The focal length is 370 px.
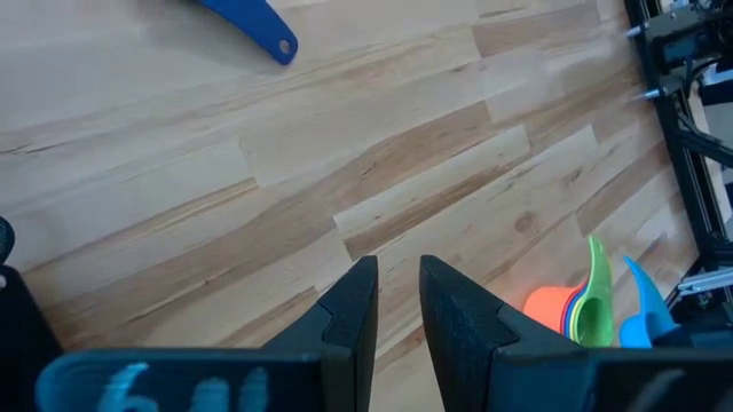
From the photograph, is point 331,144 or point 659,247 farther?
point 659,247

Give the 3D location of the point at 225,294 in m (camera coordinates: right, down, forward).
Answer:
(-0.106, 0.063, 0.274)

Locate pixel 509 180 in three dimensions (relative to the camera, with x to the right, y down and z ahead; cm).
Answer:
(16.4, -3.4, 43.5)

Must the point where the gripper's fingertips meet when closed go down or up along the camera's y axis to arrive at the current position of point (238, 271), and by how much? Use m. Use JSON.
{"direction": "down", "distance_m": 0.028}

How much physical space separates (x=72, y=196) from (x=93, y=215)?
0.02 m

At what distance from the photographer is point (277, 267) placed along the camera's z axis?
0.29 metres

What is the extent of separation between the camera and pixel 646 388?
1.43 inches

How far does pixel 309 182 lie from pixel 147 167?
0.391 feet

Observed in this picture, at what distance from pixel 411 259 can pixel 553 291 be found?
0.18 m

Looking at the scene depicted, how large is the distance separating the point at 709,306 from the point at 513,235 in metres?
0.55

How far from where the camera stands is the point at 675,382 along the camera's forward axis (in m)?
0.04

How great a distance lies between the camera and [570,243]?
0.48 m

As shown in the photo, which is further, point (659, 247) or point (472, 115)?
point (659, 247)

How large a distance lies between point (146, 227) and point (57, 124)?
0.08m

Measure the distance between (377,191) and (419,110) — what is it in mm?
100

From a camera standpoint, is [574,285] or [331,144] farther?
[574,285]

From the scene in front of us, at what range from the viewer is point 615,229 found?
0.54 m

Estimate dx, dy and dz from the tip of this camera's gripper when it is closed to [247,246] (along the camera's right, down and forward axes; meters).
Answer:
(-0.103, 0.010, 0.175)

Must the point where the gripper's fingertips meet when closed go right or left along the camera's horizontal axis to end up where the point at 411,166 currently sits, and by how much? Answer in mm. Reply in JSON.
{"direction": "right", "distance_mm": 32}

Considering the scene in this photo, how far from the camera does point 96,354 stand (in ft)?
0.11

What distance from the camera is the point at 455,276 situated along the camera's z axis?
0.09 m

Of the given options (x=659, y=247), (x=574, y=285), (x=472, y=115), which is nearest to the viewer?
(x=472, y=115)

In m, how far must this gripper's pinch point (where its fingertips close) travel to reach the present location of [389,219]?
0.24

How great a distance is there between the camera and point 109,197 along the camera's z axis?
24.3 cm

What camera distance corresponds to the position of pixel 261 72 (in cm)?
30.0

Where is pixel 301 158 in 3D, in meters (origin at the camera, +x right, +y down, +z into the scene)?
(-0.056, -0.042, 0.311)

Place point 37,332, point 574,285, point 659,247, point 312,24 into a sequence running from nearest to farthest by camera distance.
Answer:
1. point 37,332
2. point 312,24
3. point 574,285
4. point 659,247
